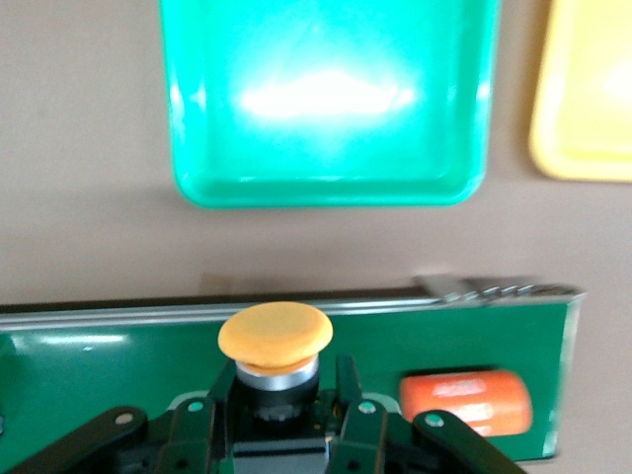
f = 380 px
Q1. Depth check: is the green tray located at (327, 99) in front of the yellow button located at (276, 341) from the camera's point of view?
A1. No.

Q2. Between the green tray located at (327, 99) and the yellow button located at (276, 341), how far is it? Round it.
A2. 25cm.

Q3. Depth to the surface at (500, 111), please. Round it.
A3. 33cm.

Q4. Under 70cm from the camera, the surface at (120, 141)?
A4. Yes.

